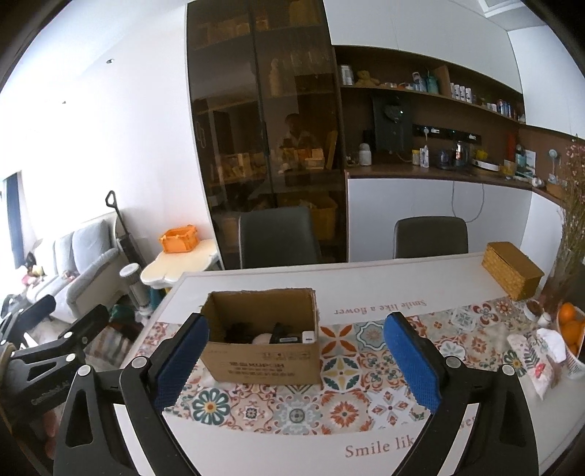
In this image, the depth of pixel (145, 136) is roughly 1401 millimetres.
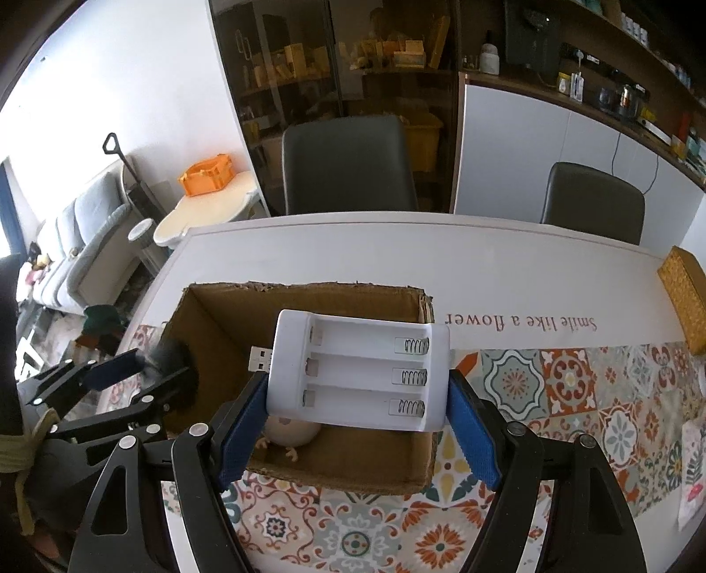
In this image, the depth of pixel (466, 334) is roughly 345 millimetres.
